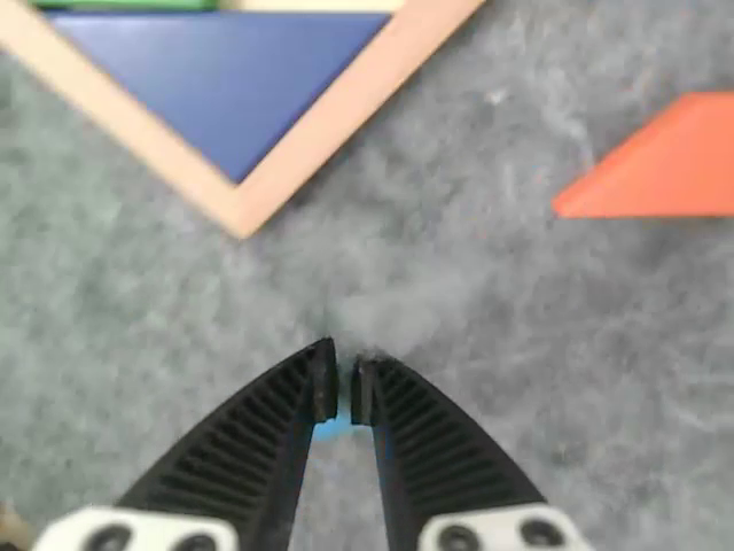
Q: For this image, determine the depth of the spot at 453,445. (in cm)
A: 9.5 centimeters
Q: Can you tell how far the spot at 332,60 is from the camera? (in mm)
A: 102 millimeters
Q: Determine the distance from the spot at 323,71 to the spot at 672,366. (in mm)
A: 122 millimeters
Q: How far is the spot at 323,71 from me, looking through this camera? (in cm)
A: 10.3 centimeters
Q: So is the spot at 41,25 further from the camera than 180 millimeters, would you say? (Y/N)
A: N
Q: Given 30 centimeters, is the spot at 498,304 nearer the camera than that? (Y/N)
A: Y
